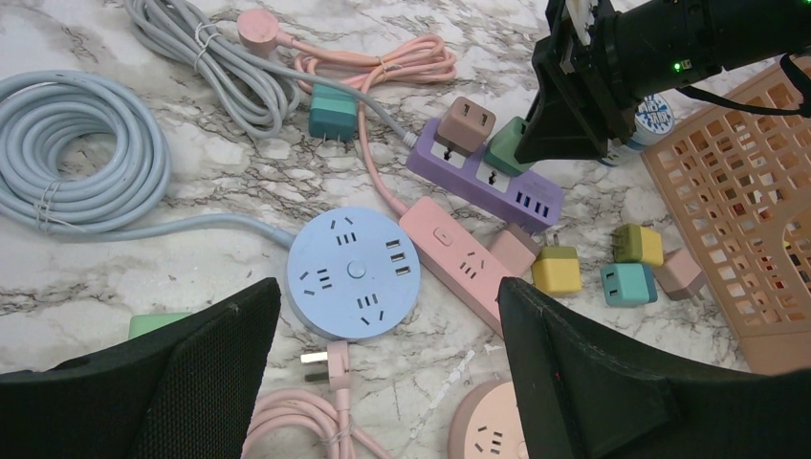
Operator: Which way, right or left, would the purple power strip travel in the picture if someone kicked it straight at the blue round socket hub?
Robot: left
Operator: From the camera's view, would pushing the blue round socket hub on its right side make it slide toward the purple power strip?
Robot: no
